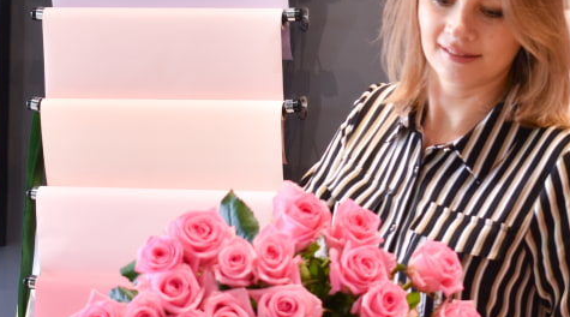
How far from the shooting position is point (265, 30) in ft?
8.97

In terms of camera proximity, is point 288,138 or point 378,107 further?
point 288,138

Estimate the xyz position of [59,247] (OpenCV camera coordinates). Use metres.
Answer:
(-0.54, 0.22, 2.80)

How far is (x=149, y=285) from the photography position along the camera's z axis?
3.36 ft

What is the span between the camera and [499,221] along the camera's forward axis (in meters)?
1.55

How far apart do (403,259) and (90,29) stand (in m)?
1.43

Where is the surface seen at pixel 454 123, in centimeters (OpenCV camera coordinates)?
(25, -5, 171)

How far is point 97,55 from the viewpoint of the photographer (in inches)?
112

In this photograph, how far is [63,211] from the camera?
2.80 metres

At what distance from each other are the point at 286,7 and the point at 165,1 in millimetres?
302

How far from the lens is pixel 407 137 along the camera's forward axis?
1.76 metres

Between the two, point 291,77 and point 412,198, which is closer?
point 412,198

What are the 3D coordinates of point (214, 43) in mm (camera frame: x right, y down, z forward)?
(-168, -272, 2776)

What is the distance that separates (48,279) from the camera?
2783mm

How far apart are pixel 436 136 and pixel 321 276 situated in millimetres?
690

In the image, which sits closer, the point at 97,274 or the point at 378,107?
the point at 378,107

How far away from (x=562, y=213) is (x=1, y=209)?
1821mm

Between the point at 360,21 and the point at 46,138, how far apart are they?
0.82 meters

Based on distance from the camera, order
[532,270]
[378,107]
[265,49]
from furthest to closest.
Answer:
[265,49], [378,107], [532,270]

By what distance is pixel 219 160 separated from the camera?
2758mm

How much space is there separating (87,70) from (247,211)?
5.92 feet

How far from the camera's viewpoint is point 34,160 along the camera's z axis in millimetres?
2885

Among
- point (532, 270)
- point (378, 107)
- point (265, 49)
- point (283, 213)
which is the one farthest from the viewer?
point (265, 49)
